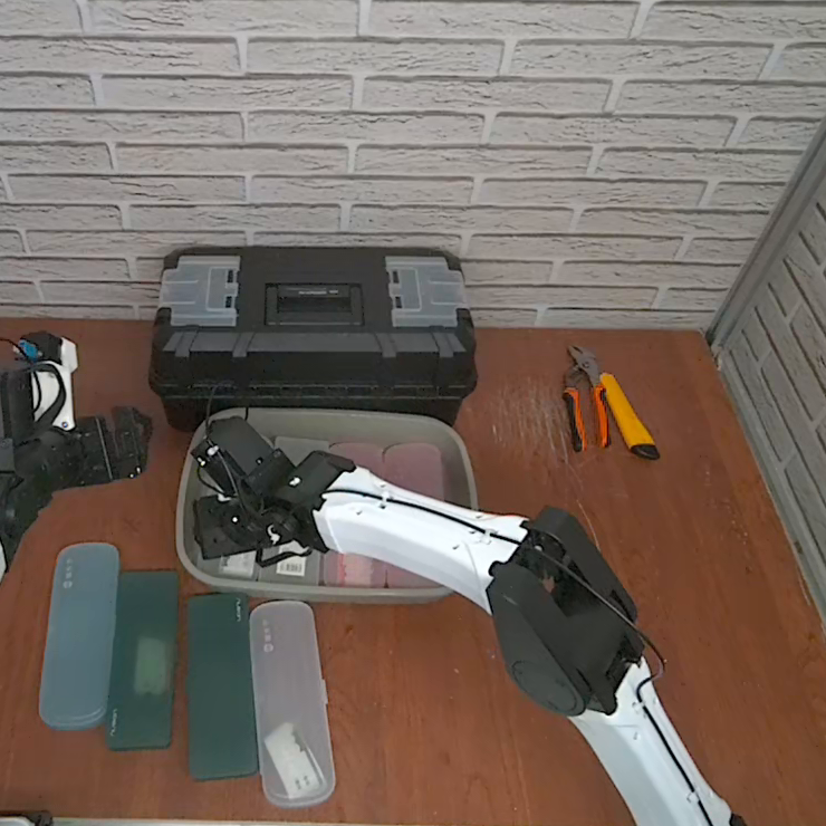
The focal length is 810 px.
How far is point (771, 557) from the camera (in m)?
1.000
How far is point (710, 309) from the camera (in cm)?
124.2
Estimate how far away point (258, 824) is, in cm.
81.2
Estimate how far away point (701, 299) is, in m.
1.235
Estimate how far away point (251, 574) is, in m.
0.950
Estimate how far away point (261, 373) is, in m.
1.007
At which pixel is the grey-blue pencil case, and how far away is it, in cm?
(79, 641), 90.6 cm
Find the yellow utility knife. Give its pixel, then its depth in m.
(640, 442), 1.091 m
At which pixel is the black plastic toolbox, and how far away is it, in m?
(250, 328), 0.987 m
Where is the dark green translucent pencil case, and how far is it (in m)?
(141, 704), 0.863 m
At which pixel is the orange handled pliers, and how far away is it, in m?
(587, 368), 1.185 m
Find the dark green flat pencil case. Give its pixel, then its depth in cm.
(222, 704), 86.5 cm
